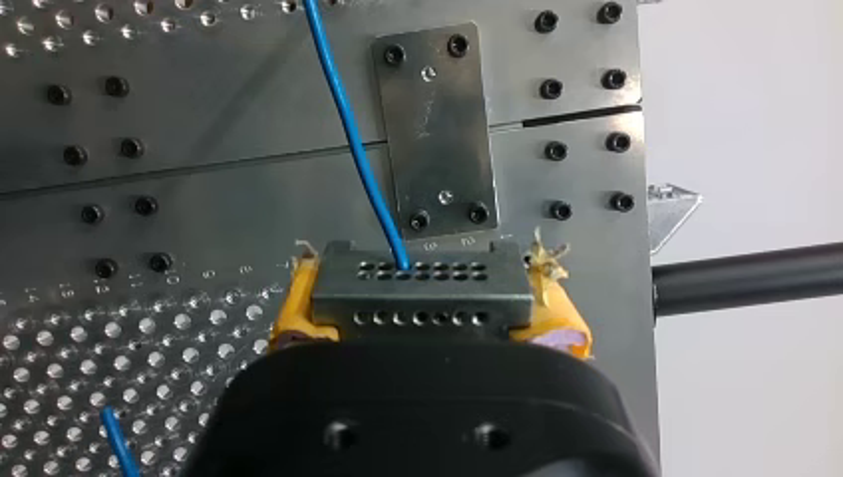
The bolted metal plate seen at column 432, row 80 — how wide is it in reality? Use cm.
4.8 centimeters

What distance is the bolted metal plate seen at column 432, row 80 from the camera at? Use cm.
Its depth is about 29.0 centimeters.

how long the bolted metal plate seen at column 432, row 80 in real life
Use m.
Best guess, 0.099 meters.

